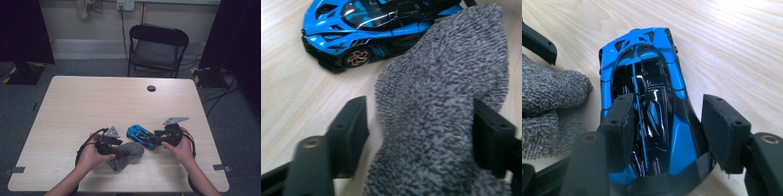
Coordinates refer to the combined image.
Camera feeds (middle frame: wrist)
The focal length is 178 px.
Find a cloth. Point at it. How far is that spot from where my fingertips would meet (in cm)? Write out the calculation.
Where the fingertips would meet: at (410, 109), depth ~ 11.4 cm
Cloth: at (443, 73), depth ~ 7.7 cm
Ahead = object depth - fingertip depth = 7.7 - 11.4 = -3.7 cm
Right of the fingertips ~ 1.1 cm
Down from the fingertips ~ -1.8 cm
Distance = sqrt(ahead**2 + right**2 + down**2) = sqrt((-3.7)**2 + 1.1**2 + (-1.8)**2) = 4.3 cm
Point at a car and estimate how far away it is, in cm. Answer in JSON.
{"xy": [361, 20], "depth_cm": 13.6}
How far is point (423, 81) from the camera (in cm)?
7.9
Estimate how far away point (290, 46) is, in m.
0.144
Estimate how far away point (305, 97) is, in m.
0.126
